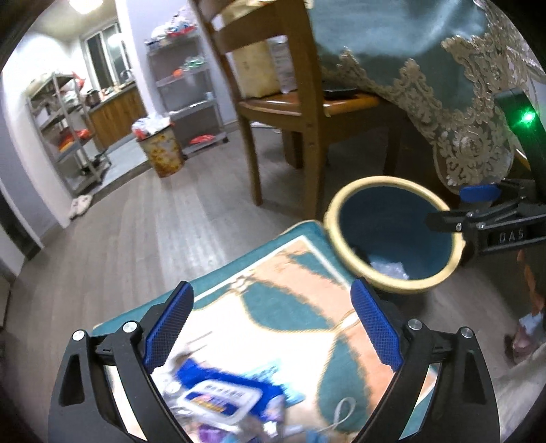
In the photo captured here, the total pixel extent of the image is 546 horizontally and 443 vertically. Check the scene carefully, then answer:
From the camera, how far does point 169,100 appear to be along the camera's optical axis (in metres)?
1.060

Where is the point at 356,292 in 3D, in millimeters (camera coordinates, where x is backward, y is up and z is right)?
(-107, -38, 46)

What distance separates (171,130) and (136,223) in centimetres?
58.0

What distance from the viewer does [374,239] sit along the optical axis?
0.489 metres

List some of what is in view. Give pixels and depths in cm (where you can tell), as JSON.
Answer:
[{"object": "blue-and-white wipes pack", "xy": [221, 399], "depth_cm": 16.2}, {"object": "teal lace-edged cloth", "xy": [426, 68]}, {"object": "patterned rug", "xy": [289, 307], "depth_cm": 28.4}, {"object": "wooden chair", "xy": [300, 102], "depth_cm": 33.5}]

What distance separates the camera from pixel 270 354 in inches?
9.44

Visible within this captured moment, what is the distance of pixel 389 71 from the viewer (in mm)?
283

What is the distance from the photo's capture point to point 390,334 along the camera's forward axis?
0.067m

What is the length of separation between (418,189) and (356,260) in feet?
0.781

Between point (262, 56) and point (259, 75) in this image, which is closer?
point (262, 56)

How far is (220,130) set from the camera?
4.496 ft

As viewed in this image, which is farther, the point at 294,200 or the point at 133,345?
the point at 294,200

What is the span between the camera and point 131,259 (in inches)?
28.36

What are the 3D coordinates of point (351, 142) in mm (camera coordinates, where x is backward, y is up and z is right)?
(-1071, 467, 439)

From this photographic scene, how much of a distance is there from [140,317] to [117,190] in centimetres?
138.5

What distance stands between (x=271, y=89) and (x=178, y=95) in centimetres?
102.2

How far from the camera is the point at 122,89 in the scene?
1926 millimetres

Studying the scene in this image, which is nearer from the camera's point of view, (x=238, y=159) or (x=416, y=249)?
(x=416, y=249)
